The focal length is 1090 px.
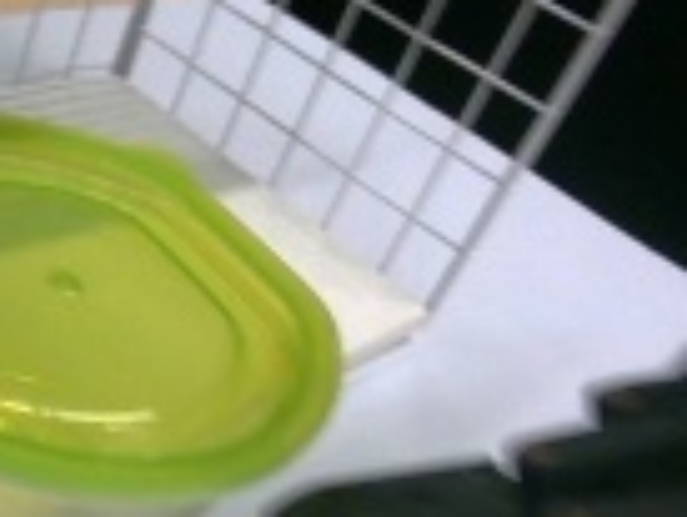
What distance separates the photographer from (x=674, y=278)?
20.74 inches

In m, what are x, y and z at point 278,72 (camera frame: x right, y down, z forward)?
(-0.033, -0.088, 0.530)

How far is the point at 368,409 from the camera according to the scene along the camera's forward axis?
34.1 cm

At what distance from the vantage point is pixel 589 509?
6.96 inches

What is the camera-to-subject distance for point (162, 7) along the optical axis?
532 mm

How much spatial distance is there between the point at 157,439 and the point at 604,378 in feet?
0.909

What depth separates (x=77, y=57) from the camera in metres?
0.436

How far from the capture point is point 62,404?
0.558 ft

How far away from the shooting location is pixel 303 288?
0.222 m

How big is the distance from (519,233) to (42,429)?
357 millimetres

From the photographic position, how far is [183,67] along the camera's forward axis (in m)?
0.469

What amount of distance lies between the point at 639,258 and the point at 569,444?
1.143 feet

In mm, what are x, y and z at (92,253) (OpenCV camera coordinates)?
(-49, -1, 208)

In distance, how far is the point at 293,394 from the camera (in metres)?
0.196

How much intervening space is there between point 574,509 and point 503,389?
0.688 ft

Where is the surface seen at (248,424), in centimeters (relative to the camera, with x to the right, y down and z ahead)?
(-1.6, 2.8, 18.5)

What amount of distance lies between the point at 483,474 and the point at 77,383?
0.069 meters
